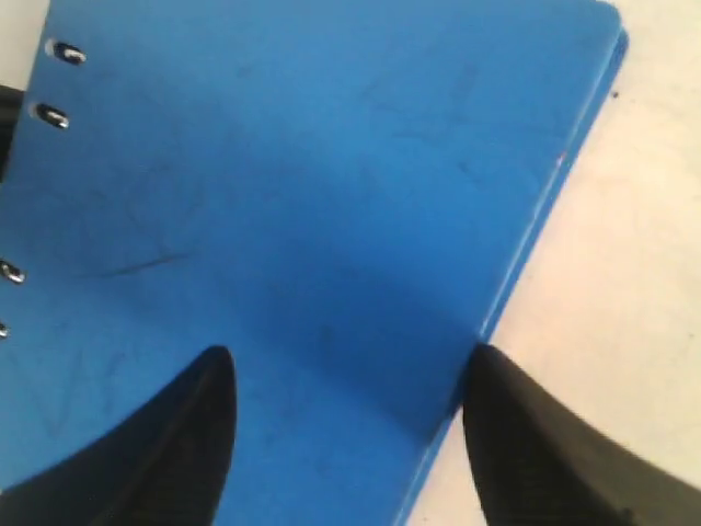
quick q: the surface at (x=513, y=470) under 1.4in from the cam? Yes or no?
no
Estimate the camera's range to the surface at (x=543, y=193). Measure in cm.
12.1cm
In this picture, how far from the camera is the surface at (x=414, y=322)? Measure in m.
0.132m
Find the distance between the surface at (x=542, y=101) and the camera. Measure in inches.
4.8in
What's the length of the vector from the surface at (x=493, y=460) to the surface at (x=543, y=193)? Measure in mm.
60mm
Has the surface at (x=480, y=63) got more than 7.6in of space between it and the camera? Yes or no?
no
